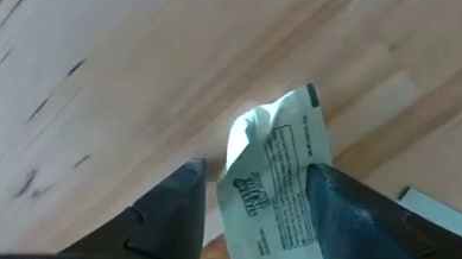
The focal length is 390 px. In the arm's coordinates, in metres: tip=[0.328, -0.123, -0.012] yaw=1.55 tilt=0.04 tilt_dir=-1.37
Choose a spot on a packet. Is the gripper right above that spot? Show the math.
Packet: at (304, 151)
Where the gripper would land: (265, 182)
Offset right in the picture: about 0.010 m
Offset up in the picture: about 0.012 m
Picture right, in the arm's axes = (cos(yaw), sin(yaw)) = (cos(1.55), sin(1.55)) = (0.021, 1.000)
Picture up, in the arm's axes = (-sin(yaw), cos(yaw)) = (-1.000, 0.021)
Move = offset right * picture right + offset up * picture up = 0.010 * (0.021, 1.000) + 0.012 * (-1.000, 0.021) = (-0.012, 0.010) m
Goal = tip + move = (0.328, -0.123) + (-0.012, 0.010) = (0.316, -0.113) m
Length of the move = sqrt((-0.012)^2 + 0.010^2) = 0.016 m
Lined up (within 0.02 m)? 0.016 < 0.02, so yes
